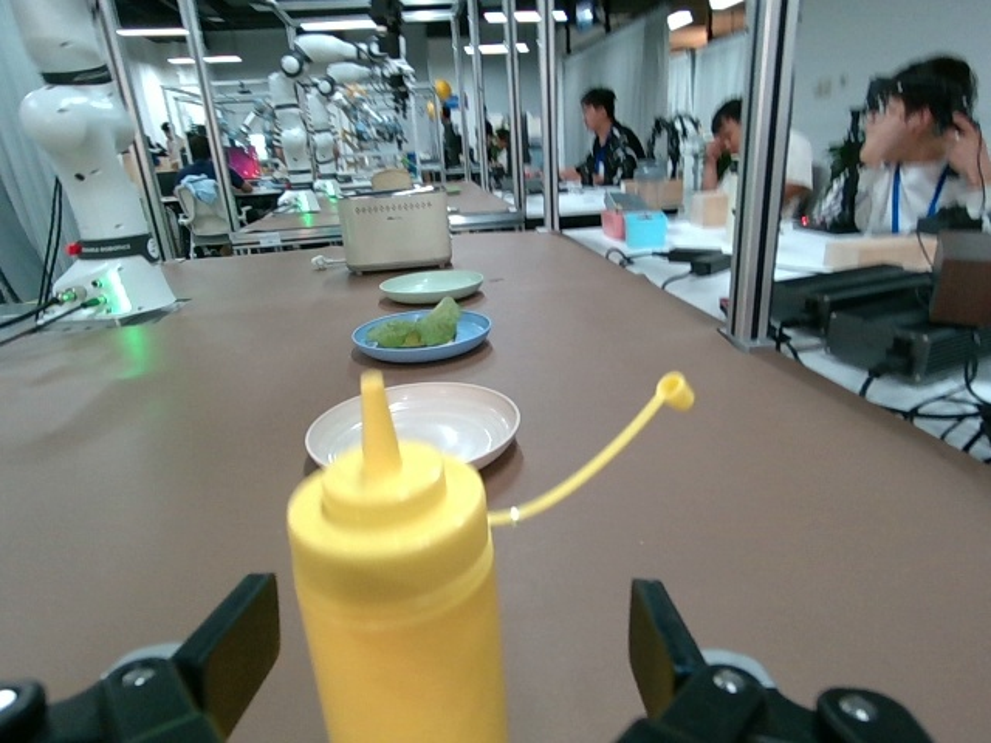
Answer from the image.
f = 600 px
With a tolerance of 20 mm, is the gripper pointed at the plate at (469,421)? Write 1 for yes and 0 for no. Answer: 0
How far past the fingertips, in the pointing direction, is the plate at (469,421)? (in millimeters) Answer: 432 mm
i need the depth for the bottle at (390,534)
(in millimeters) Answer: 156 mm
